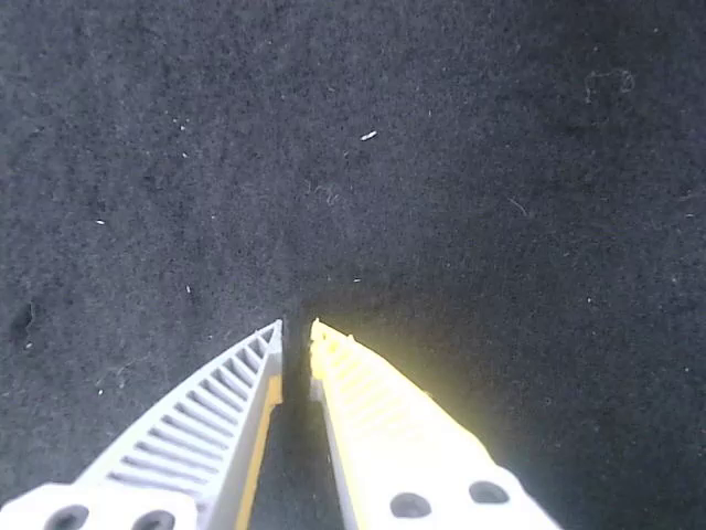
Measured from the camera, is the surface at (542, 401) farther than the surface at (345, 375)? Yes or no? Yes
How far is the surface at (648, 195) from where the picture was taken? Somewhere near 0.132 metres.
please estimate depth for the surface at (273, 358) I'd estimate 0.109 metres.
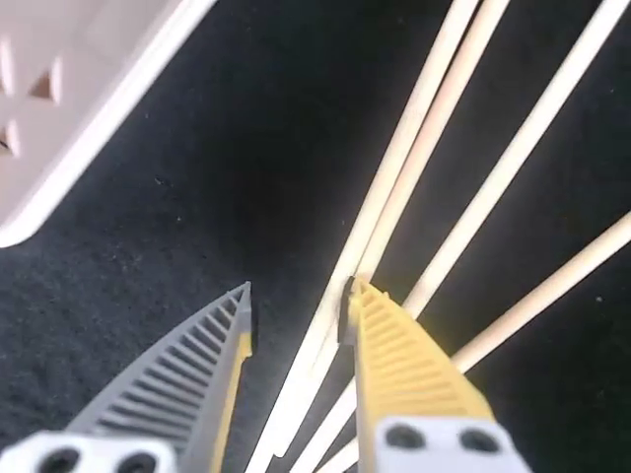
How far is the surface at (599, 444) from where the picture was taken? Somewhere near 0.135 metres.
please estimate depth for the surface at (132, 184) I'd estimate 0.133 metres.
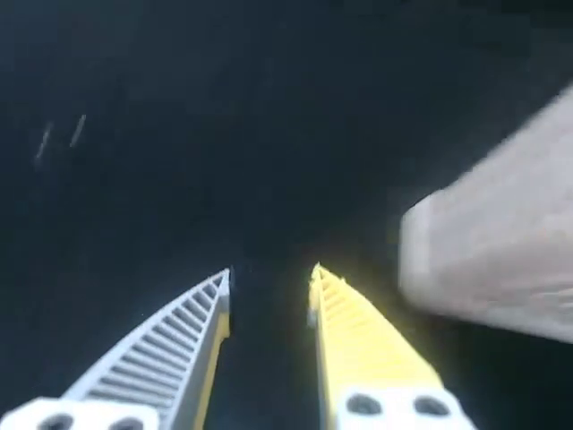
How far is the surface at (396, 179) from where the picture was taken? Somewhere near 0.243 metres.
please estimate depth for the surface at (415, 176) I'd estimate 0.244 metres.
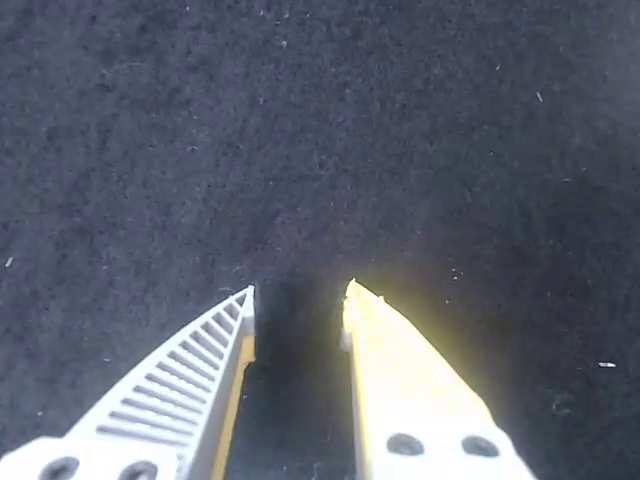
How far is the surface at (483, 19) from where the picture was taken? Somewhere near 0.140 metres.
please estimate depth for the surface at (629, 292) I'd estimate 0.129 metres.
